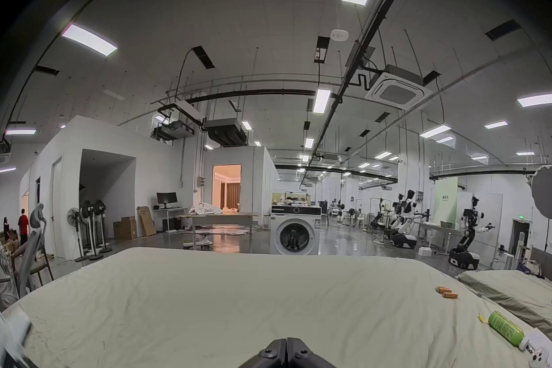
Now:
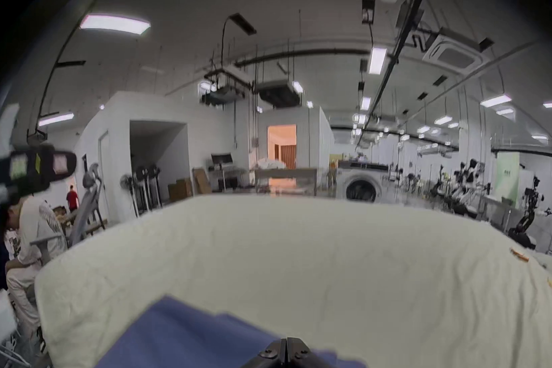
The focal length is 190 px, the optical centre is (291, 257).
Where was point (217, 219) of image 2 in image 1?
[137, 284]
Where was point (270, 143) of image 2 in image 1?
[216, 181]
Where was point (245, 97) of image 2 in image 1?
[194, 135]
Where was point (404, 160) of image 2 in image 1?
[346, 195]
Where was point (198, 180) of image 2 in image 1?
[142, 220]
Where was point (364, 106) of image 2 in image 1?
[308, 146]
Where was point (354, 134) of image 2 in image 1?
[299, 172]
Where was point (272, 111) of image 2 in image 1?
[219, 150]
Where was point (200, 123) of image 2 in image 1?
[148, 159]
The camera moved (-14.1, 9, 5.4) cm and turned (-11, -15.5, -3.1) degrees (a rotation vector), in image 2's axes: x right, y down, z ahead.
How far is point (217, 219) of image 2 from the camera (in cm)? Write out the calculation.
Match in image 1: (137, 284)
Lens distortion: too large to triangulate
Estimated depth ≈ 63.7 cm
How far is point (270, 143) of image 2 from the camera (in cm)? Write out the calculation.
Match in image 1: (216, 181)
Lens distortion: too large to triangulate
Estimated depth ≈ 649.6 cm
